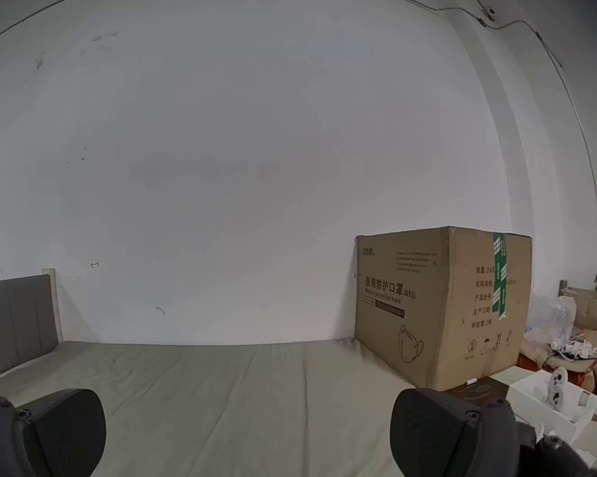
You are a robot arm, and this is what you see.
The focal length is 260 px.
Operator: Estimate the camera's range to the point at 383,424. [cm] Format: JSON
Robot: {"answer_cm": 49.9}
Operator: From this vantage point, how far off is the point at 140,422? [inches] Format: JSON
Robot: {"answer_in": 16.6}
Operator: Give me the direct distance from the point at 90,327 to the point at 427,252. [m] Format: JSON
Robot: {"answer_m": 1.462}
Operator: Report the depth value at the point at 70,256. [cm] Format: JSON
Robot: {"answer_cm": 90.2}
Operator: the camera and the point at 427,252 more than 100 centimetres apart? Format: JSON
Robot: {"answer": false}
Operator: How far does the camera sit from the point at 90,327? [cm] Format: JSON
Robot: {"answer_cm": 90.1}
